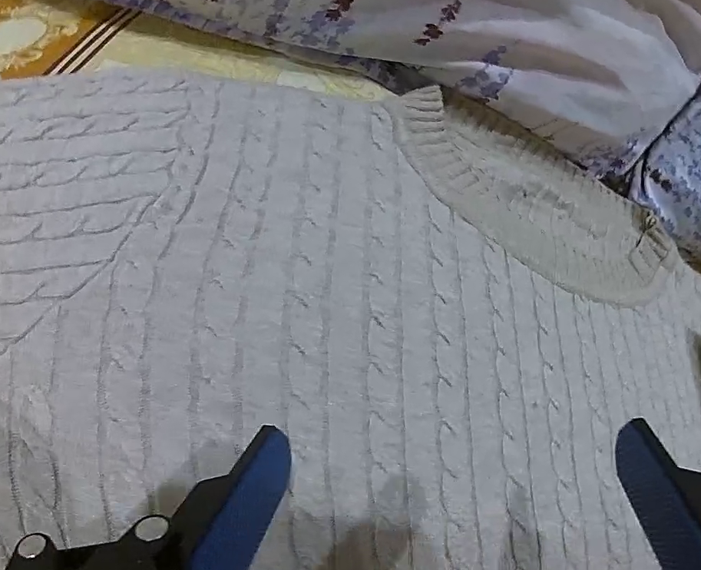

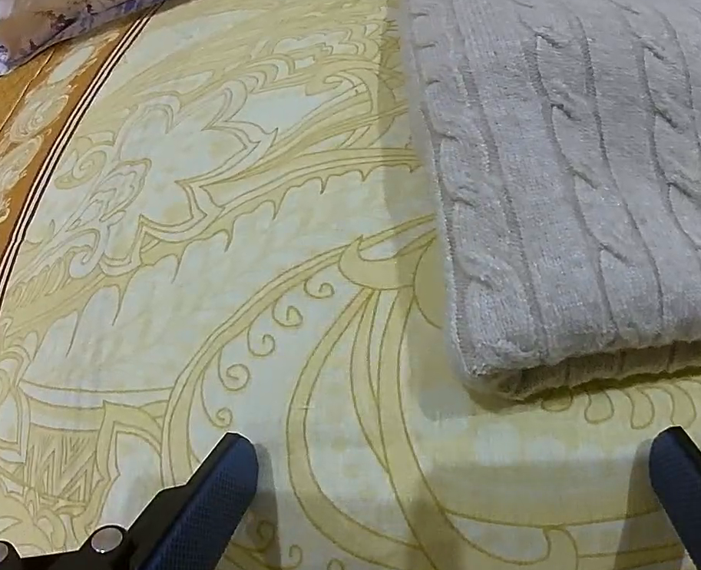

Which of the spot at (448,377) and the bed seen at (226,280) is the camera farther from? the bed seen at (226,280)
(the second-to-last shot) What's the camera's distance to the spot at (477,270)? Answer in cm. 21.4 cm
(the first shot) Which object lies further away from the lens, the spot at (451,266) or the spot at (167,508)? the spot at (451,266)
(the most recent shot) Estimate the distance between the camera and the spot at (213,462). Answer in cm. 10.4 cm
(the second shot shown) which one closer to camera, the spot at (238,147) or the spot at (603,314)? the spot at (603,314)
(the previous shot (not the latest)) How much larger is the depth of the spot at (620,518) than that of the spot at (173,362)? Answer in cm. 3.0 cm
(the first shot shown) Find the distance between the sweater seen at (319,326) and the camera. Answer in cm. 17.2 cm
